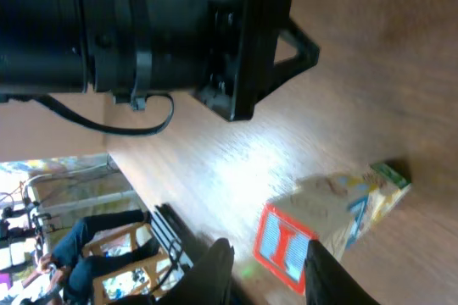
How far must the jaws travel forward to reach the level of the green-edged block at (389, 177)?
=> Roughly 11.2 centimeters ahead of the tips.
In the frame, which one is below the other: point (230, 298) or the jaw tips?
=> Point (230, 298) appears below the jaw tips in the frame.
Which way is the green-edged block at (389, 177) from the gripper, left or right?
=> Right for the green-edged block at (389, 177).
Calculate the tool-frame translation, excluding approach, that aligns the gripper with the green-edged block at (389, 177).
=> Go 9.4 centimeters right and 3.4 centimeters down.
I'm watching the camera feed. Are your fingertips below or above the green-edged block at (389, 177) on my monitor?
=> In the image, the fingertips are below the green-edged block at (389, 177).
